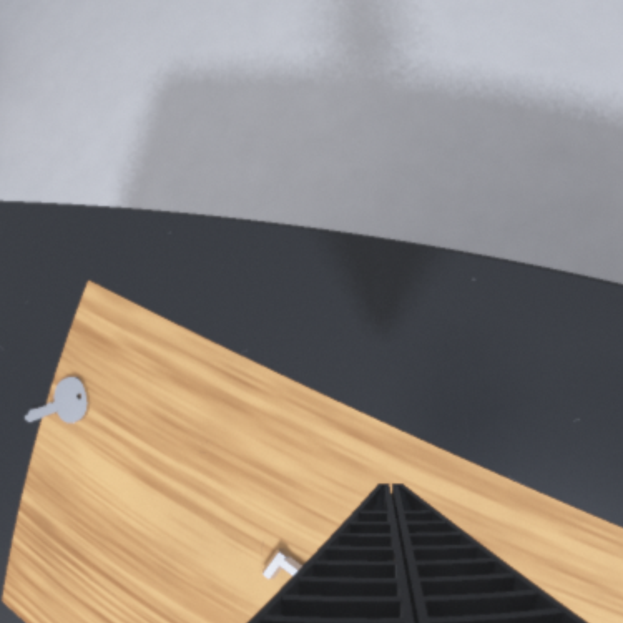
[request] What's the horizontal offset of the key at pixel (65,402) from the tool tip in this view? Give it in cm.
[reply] left 18.0 cm
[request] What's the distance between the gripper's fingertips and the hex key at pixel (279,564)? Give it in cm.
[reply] approximately 11.0 cm
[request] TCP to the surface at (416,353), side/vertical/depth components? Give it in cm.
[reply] right 1.6 cm, up 3.6 cm and forward 8.6 cm
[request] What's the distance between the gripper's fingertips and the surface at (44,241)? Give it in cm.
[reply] approximately 27.2 cm
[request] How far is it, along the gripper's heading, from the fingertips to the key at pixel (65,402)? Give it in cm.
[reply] approximately 11.5 cm
